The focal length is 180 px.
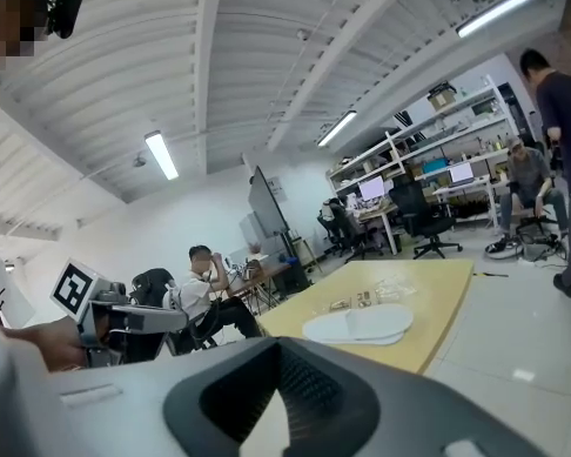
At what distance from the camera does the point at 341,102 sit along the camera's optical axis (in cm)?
313.0

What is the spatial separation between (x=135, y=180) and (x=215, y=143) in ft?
5.23

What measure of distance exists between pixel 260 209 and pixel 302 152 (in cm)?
273.6

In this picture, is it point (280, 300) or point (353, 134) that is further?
point (353, 134)

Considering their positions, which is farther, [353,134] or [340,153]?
[340,153]

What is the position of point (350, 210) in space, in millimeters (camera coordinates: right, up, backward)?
(1066, 301, -2844)

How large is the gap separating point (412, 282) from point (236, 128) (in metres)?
3.12

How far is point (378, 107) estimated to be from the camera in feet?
10.39

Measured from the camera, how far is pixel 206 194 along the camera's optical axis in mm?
3445

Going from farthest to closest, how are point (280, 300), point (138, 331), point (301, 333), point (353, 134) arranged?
point (353, 134) → point (280, 300) → point (301, 333) → point (138, 331)

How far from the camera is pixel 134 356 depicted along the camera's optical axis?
6.78 inches

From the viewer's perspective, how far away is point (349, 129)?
4.04m

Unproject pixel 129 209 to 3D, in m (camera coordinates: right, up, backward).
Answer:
(-2.996, 0.445, -2.798)

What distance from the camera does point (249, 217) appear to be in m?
3.07

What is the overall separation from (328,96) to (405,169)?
6.243ft

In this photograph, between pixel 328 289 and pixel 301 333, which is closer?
pixel 301 333

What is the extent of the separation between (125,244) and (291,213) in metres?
3.44

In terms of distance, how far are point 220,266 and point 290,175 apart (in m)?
3.05

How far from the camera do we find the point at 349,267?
0.89 metres

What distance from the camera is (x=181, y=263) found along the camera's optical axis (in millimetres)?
3000

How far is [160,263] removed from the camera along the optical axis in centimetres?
284.8

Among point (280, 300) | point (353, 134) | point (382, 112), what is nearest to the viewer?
point (280, 300)

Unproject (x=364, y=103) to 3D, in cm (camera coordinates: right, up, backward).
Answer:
(159.1, 255.4, -312.9)
